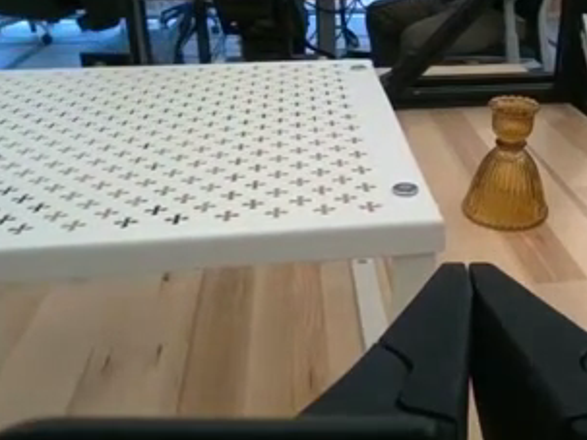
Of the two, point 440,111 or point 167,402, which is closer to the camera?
point 167,402

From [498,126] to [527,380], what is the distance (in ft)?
1.48

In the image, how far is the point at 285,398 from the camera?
1.136 feet

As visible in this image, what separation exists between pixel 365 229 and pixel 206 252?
5.2cm

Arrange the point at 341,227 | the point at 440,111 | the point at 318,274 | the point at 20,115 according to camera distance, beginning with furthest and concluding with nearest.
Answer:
the point at 440,111 → the point at 318,274 → the point at 20,115 → the point at 341,227

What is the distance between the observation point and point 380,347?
0.240 feet

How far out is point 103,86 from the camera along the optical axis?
38.3 cm

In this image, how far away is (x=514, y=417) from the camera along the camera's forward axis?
7.2 cm

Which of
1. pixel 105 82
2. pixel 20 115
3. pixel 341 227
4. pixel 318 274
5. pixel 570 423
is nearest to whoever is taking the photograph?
pixel 570 423

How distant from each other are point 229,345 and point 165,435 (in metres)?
0.36

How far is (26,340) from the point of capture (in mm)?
413

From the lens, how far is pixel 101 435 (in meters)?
0.04

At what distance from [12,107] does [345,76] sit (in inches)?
7.06

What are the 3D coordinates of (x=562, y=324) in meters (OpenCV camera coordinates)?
(0.034, 0.013, 0.075)

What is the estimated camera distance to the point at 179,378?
368 millimetres

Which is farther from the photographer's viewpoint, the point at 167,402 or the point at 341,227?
the point at 167,402

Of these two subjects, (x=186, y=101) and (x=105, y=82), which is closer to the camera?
(x=186, y=101)

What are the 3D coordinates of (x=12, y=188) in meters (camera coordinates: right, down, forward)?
(-0.103, -0.012, 0.260)

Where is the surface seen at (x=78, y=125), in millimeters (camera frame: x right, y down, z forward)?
(-101, -46, 325)

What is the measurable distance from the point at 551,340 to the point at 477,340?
0.01 m

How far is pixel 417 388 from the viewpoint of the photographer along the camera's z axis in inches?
2.48

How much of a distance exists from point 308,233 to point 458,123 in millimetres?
563

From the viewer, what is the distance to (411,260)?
219 millimetres
